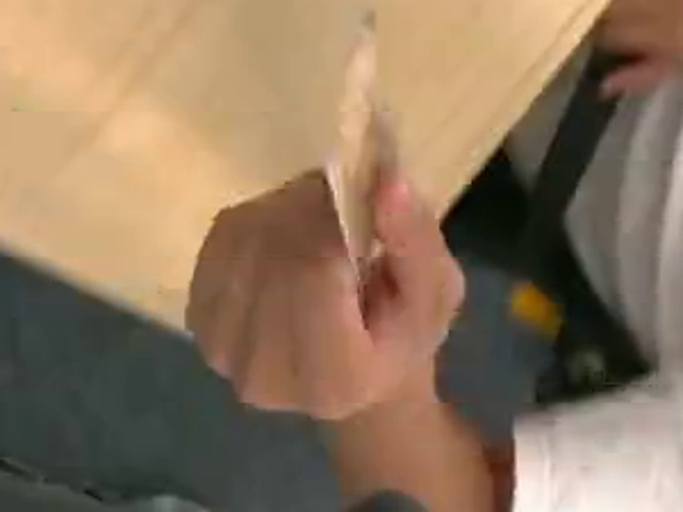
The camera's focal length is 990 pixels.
From the lens, pixel [301, 73] is about 51.5 centimeters away.
Looking at pixel [33, 130] and pixel [668, 67], what sits nearer the lens is pixel [33, 130].
Going straight from pixel [301, 73] to pixel [668, 67] covers 33.6 centimeters.
Out of pixel [476, 128] and pixel [17, 356], the one further from the camera is pixel [17, 356].
Between pixel [577, 303] and pixel [506, 28], the one more in the foreground is pixel [506, 28].
